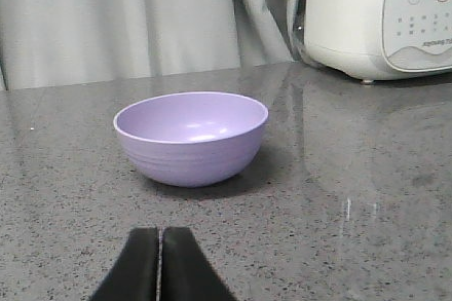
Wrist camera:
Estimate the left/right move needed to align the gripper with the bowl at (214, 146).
Measured left/right from the fingertips, the bowl at (214, 146) sits 4.2 cm to the right.
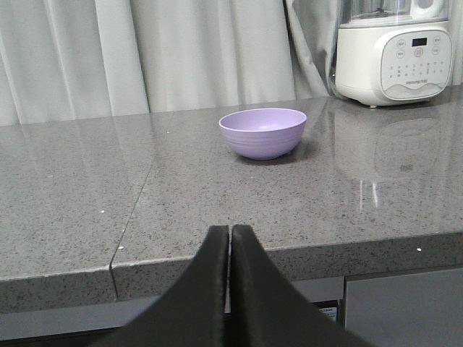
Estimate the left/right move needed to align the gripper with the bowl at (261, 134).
Measured left/right from the fingertips, the bowl at (261, 134) sits 4.5 cm to the right.
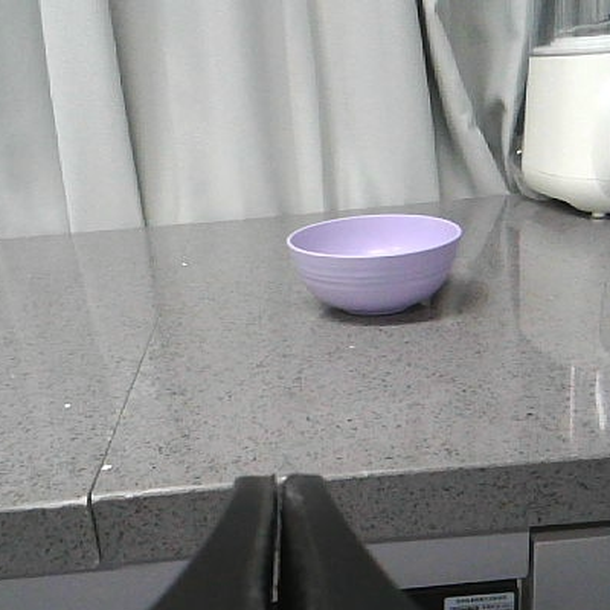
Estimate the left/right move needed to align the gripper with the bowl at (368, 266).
Measured left/right from the fingertips, the bowl at (368, 266) sits 6.5 cm to the right.
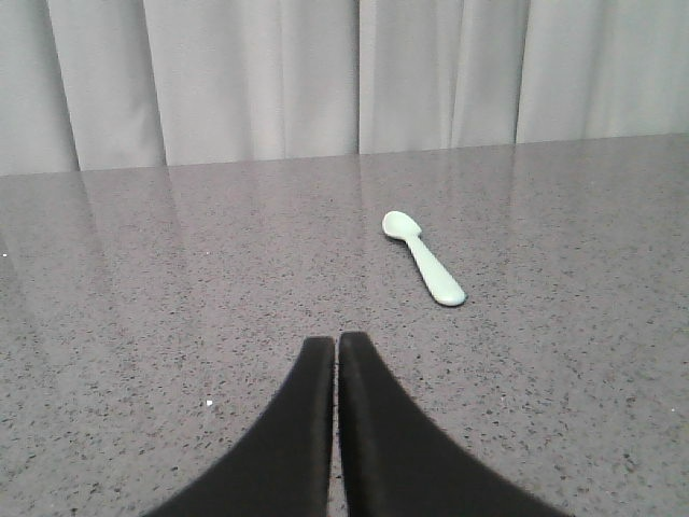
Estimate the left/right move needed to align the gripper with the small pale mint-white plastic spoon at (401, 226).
Measured left/right from the fingertips, the small pale mint-white plastic spoon at (401, 226) sits 6.8 cm to the right.
